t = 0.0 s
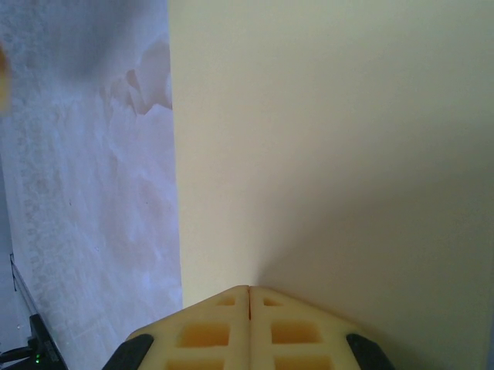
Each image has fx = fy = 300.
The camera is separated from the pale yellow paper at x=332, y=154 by 71 mm.
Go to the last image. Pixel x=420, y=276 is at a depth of 60 mm.
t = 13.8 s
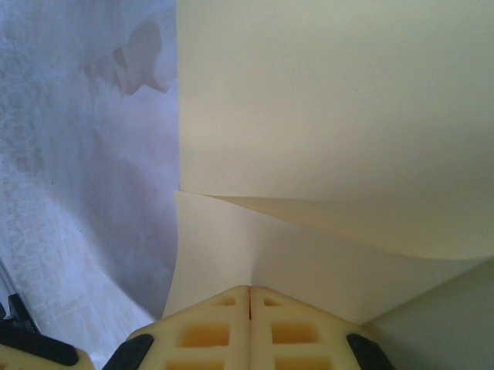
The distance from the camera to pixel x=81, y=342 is 236 mm.
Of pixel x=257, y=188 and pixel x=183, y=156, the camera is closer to pixel x=257, y=188.
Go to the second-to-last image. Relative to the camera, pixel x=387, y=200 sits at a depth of 63 mm.
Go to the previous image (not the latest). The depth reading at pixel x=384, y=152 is 62 mm.
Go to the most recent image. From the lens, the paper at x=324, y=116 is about 71 mm away.
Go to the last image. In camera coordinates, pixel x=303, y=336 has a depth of 71 mm.
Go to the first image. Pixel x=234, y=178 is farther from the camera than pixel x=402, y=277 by 33 mm.
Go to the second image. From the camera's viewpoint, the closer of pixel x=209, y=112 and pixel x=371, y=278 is pixel x=371, y=278.
